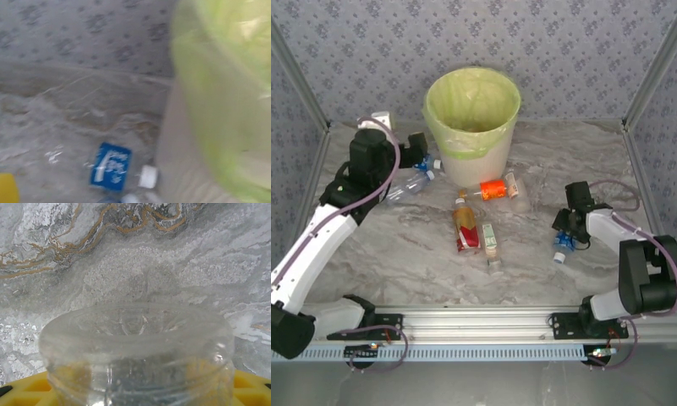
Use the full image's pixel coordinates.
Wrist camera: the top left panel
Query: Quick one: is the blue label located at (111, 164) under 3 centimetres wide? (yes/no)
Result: No
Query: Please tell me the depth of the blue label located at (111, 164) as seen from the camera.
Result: 382 millimetres
